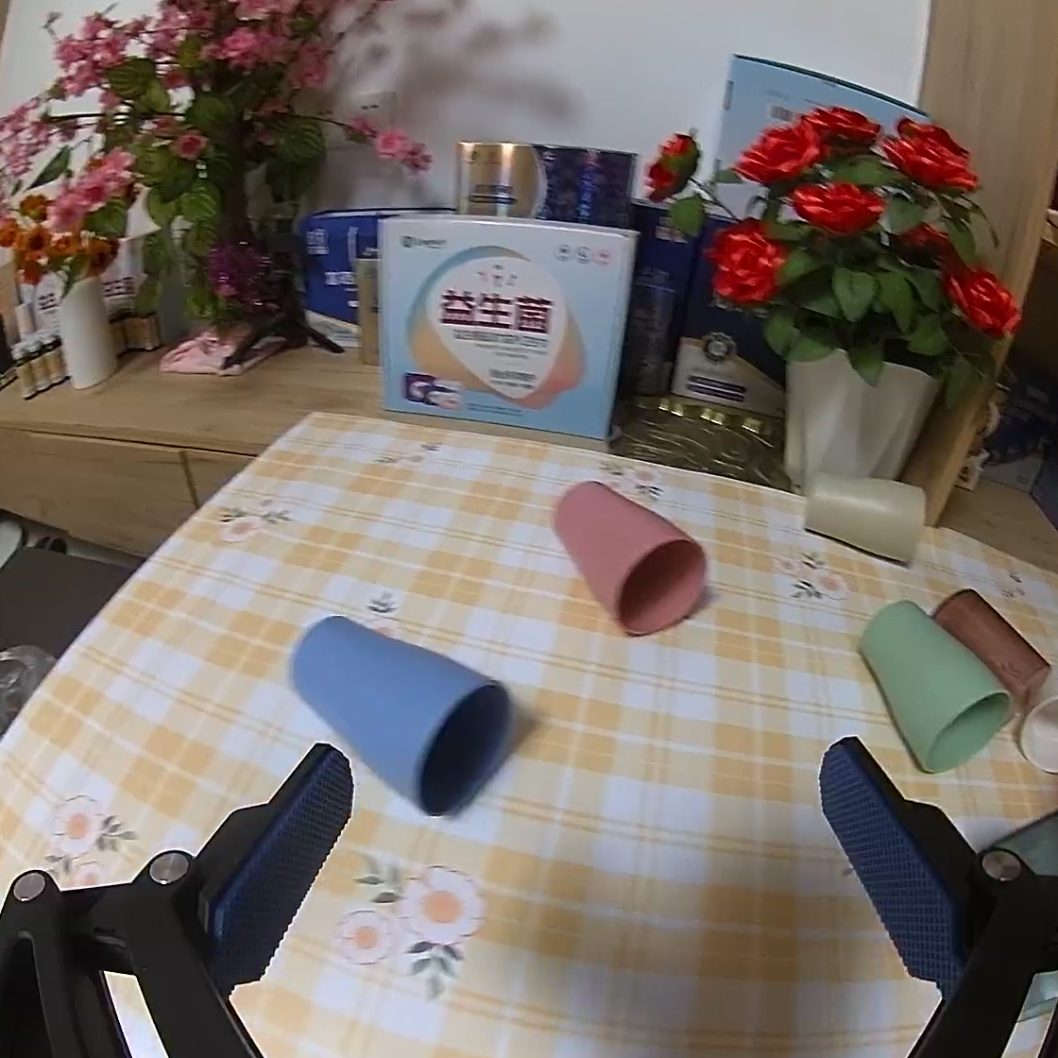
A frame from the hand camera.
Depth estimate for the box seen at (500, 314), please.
It's roughly 55.8 centimetres from the lens.
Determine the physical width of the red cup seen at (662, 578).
That'd be about 6.3 centimetres.
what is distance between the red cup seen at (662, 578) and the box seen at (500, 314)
About 35.1 centimetres.
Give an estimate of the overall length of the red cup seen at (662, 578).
Best guess, 11.6 centimetres.
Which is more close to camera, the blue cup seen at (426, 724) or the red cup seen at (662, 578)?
That would be the blue cup.
